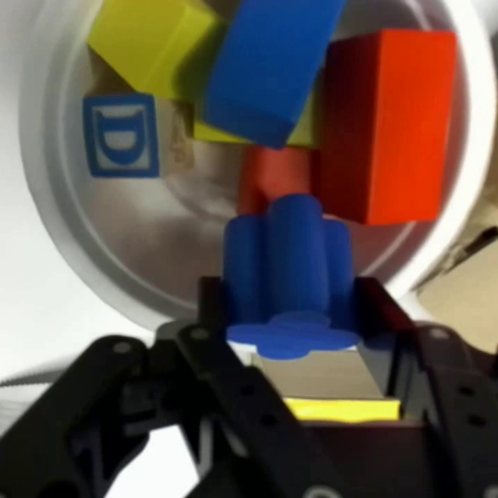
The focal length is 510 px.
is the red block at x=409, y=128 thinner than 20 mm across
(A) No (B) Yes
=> A
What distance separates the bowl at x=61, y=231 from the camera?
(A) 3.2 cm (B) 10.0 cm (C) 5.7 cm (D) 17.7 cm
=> D
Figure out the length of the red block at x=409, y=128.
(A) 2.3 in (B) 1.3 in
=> A
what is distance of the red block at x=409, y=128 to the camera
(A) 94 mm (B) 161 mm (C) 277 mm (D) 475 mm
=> B
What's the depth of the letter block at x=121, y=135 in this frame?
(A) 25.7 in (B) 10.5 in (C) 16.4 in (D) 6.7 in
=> D
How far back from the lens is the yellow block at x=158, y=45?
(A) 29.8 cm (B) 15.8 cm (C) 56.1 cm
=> B
